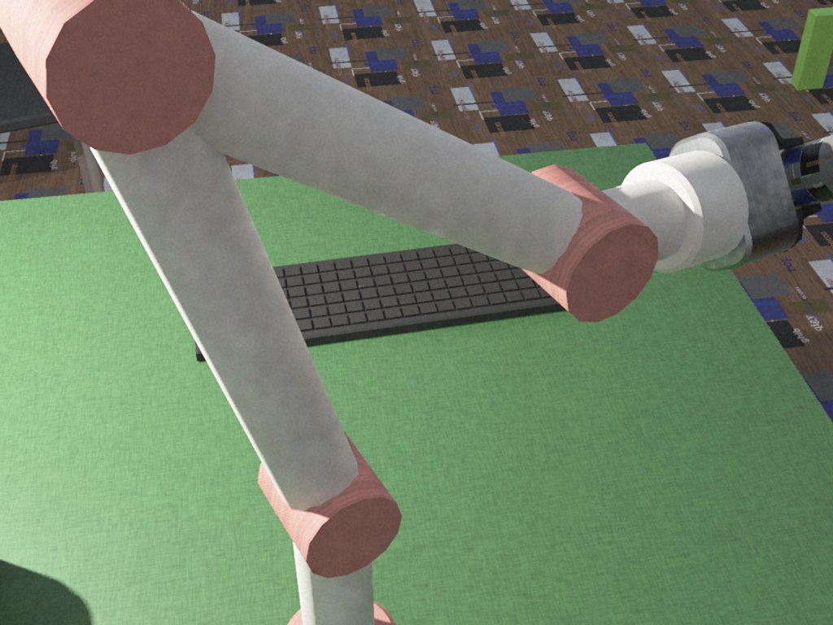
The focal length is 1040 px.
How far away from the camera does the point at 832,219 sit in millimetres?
2808

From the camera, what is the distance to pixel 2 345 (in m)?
1.082

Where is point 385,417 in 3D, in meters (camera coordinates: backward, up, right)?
(-1.002, -0.101, -0.030)

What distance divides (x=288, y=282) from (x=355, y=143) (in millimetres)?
666

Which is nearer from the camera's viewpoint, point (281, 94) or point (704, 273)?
point (281, 94)

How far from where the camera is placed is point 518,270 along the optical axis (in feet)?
3.784

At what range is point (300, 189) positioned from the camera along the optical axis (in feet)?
4.305

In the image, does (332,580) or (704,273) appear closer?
(332,580)

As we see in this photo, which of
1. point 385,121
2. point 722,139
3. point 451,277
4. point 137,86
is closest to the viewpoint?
point 137,86

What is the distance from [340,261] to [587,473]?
38.5cm

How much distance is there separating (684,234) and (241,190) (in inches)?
30.68

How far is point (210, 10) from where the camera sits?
12.681 feet

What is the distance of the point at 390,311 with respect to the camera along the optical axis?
3.605 feet

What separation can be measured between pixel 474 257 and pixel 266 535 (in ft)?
1.393

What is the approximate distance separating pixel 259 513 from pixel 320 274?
327 mm

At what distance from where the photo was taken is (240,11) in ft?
12.644

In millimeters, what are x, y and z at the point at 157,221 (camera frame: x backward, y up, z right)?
(-464, 41, -116)

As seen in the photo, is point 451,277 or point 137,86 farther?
point 451,277

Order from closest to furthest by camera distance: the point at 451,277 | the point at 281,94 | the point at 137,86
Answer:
the point at 137,86 → the point at 281,94 → the point at 451,277

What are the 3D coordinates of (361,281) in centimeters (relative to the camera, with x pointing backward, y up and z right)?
(-113.9, 3.4, -6.0)

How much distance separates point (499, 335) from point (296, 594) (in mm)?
372

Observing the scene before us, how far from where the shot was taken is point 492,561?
87.1cm

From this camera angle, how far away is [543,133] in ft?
10.385
